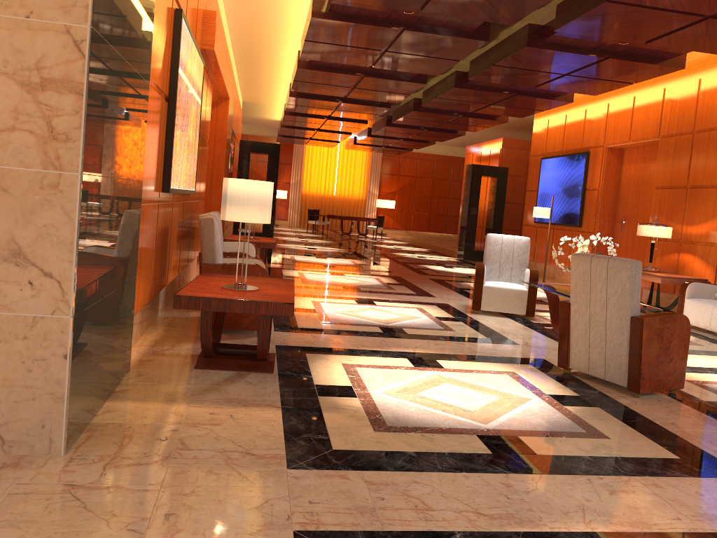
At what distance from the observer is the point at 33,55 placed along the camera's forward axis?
2.50m

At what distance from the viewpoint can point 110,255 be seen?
3152mm

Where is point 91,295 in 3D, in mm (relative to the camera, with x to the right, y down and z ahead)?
(-1226, 238, 2847)

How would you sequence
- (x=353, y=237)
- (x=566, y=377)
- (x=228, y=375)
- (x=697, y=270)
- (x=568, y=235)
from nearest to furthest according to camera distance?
(x=228, y=375)
(x=566, y=377)
(x=697, y=270)
(x=568, y=235)
(x=353, y=237)

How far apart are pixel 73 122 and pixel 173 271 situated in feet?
12.1

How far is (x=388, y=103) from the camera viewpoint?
13.2 m

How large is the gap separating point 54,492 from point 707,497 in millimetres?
2756

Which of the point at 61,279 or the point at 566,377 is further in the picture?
the point at 566,377

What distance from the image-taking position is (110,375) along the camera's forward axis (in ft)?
11.1

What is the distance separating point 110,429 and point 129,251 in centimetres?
107

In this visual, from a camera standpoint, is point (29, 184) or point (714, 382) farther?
point (714, 382)

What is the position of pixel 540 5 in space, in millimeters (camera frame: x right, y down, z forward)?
(1791, -2345, 6093)

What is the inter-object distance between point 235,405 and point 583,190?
32.8ft

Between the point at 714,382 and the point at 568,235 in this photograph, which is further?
the point at 568,235

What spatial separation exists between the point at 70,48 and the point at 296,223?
24306 millimetres

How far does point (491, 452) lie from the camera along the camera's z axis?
3107 mm

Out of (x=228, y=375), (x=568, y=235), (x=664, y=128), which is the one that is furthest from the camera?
(x=568, y=235)

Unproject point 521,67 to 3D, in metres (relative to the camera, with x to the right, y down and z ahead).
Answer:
(2.27, -2.46, 8.65)

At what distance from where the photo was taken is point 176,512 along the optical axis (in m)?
2.25

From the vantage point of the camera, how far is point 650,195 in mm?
10510

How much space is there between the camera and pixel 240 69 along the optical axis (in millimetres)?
14932

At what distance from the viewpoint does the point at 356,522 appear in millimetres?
2293

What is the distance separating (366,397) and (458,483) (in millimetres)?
1172
